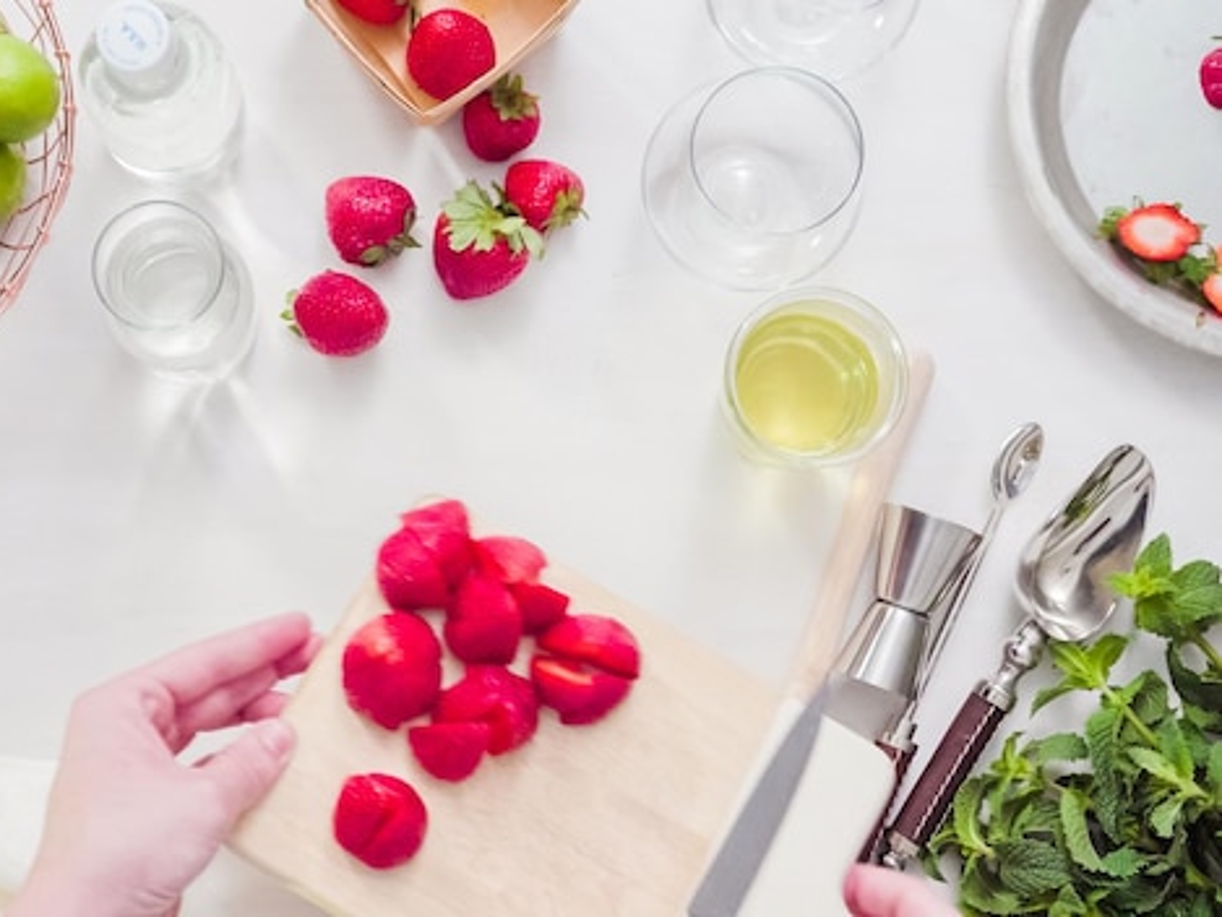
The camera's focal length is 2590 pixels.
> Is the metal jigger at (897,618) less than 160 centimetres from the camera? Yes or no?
Yes.
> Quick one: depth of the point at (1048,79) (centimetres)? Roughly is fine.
About 95 centimetres.
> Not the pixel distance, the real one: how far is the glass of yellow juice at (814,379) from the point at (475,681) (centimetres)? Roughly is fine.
About 18 centimetres.
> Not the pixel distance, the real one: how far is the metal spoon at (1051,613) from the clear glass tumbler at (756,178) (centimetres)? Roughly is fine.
About 19 centimetres.
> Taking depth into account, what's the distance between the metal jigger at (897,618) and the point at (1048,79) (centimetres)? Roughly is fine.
About 21 centimetres.
